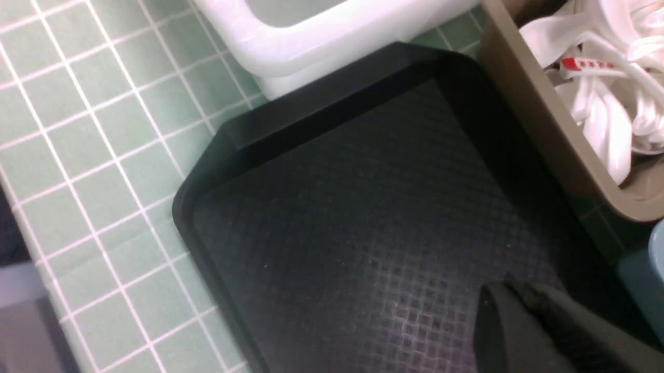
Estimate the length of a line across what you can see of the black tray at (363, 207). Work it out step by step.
Actual size ≈ 30.6 cm
Edges: (233, 335), (552, 176)
Apparent size = √((552 - 233)² + (335 - 176)²) = 356 px
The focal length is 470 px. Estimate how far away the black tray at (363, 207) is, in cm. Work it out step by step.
Distance = focal length · actual size / apparent size = 470 · 30.6 / 356 = 40.4 cm
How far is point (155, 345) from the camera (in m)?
0.359
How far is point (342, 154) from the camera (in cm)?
41.5
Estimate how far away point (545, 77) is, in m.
0.364
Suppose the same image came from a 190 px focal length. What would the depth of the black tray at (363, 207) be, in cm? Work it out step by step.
Distance = focal length · actual size / apparent size = 190 · 30.6 / 356 = 16.3 cm
